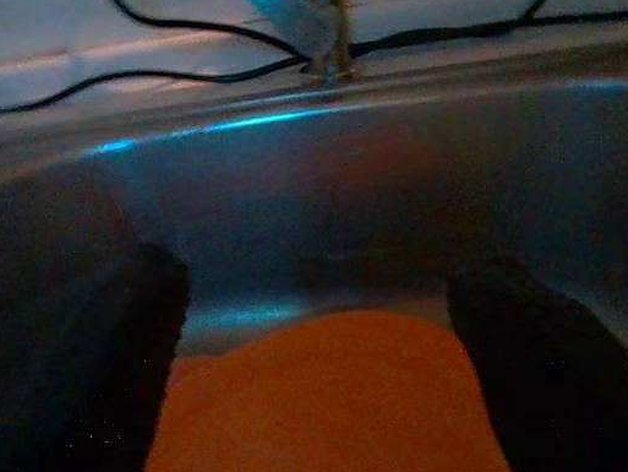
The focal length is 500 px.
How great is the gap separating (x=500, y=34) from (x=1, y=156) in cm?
36.2

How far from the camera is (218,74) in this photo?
1.235ft

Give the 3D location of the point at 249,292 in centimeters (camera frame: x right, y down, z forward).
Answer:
(-5.0, 4.4, 37.4)

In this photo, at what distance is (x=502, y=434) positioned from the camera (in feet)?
0.259

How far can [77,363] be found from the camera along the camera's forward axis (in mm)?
60

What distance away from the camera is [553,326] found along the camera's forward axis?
0.233 ft

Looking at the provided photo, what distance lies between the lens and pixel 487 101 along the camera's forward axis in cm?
30.4

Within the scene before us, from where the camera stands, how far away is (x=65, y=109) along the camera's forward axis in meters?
0.371

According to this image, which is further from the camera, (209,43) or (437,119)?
(209,43)

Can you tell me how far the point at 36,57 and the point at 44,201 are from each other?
0.154 m

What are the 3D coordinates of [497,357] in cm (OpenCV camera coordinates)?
(3.0, 2.0, 8.2)

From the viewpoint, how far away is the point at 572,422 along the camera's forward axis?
0.066 m

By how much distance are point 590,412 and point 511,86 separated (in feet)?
0.911

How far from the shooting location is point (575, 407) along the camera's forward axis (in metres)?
0.065

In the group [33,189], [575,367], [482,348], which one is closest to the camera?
[575,367]

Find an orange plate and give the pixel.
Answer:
[315, 439]

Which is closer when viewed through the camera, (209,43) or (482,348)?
(482,348)
